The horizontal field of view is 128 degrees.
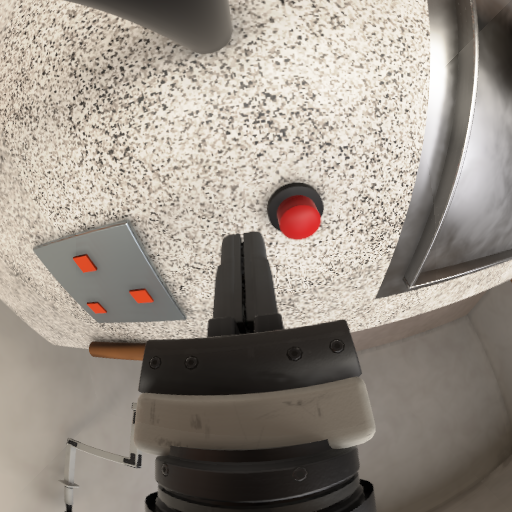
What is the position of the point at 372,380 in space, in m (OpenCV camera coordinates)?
(1.629, 1.741, 2.595)

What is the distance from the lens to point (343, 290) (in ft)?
1.00

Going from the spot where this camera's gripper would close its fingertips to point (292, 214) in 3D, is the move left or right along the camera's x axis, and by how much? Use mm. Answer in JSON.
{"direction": "right", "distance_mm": 36}

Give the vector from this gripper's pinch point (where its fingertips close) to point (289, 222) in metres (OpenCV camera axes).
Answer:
(0.034, -0.020, 0.053)

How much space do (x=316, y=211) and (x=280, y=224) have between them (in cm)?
3.2

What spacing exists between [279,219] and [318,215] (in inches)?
1.29

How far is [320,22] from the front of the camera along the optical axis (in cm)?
9.6

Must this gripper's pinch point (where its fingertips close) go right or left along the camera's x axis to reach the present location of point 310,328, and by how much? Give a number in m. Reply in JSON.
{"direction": "right", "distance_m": 0.024}

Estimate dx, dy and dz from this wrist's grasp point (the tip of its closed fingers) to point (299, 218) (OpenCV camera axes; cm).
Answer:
(4.2, -2.3, 5.0)

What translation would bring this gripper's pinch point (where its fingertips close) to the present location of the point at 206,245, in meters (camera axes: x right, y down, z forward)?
(-0.045, -0.004, 0.104)

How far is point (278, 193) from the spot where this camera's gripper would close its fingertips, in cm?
7.9

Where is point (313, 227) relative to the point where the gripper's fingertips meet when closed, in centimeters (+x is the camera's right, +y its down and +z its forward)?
(5.5, -1.7, 5.8)

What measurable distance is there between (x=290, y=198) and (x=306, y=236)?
0.04m

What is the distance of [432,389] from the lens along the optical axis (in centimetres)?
222.4

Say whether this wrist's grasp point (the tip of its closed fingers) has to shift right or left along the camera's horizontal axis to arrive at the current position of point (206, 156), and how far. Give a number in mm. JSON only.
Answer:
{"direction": "left", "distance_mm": 33}

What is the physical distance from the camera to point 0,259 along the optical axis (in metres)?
0.22

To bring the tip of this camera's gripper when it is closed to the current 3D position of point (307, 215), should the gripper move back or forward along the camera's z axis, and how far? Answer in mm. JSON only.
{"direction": "forward", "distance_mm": 49}

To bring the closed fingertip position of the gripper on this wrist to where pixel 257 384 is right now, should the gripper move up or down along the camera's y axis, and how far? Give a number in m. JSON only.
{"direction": "down", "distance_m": 0.043}

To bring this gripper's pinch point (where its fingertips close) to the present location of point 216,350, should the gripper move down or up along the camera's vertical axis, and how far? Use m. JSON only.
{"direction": "down", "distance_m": 0.036}

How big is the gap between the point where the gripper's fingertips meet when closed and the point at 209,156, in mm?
88
